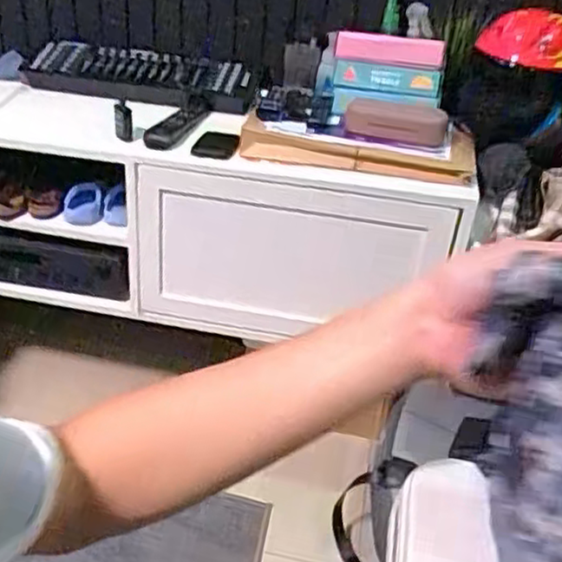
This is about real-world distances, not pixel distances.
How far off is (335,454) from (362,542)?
0.252 metres

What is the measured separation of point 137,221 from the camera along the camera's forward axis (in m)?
1.254

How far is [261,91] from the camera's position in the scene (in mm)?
1344

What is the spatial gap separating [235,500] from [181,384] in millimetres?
990

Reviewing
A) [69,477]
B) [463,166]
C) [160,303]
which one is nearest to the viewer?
[69,477]

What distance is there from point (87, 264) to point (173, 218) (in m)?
0.216

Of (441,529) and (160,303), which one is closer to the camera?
(441,529)

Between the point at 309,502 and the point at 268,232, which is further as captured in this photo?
the point at 309,502

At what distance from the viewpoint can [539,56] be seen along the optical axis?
115.4 cm

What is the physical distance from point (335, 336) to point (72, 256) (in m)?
0.987

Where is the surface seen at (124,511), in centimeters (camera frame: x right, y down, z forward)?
(-9.8, 14.4, 42.1)

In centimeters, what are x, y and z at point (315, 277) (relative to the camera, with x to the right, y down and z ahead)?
(5.9, -0.5, 121.6)

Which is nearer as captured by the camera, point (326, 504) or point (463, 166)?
point (463, 166)

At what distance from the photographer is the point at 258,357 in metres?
0.438

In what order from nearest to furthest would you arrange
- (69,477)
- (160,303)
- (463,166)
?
(69,477), (463,166), (160,303)

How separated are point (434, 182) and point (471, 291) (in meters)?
0.773

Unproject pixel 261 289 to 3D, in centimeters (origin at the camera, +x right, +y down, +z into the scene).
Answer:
(-3.6, 1.5, 125.2)

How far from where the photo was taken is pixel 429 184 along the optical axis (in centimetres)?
113.3

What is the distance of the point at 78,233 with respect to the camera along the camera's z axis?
1281mm

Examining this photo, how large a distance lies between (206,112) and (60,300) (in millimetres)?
473

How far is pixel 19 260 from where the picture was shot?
1.339m

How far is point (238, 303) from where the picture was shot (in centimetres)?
127.3

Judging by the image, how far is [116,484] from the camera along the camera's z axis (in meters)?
0.420
